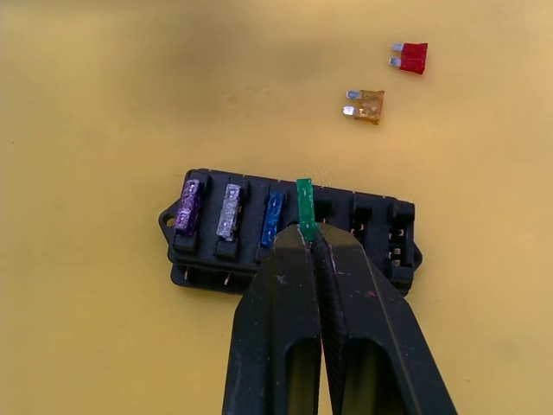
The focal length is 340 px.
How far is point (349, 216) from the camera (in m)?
0.129
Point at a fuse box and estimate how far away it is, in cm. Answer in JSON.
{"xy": [249, 226], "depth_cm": 12.4}
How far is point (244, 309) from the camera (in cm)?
6.7
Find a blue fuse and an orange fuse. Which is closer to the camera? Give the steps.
Blue fuse: pixel (274, 217), depth ≈ 12.0 cm
Orange fuse: pixel (367, 105), depth ≈ 17.2 cm
Comparison: 12.0 < 17.2
Closer: blue fuse
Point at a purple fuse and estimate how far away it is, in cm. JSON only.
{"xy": [188, 208], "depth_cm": 11.8}
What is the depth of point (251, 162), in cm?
16.4
